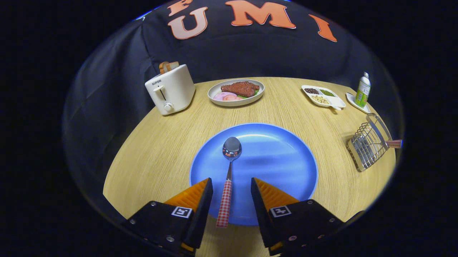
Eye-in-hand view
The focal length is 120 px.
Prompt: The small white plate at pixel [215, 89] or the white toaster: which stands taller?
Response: The white toaster is taller.

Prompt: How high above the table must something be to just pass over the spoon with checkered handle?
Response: Its top is 52 mm up.

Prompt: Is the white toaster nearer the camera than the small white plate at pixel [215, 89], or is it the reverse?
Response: The white toaster, I think.

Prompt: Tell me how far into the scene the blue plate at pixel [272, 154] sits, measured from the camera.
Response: Its depth is about 203 mm.

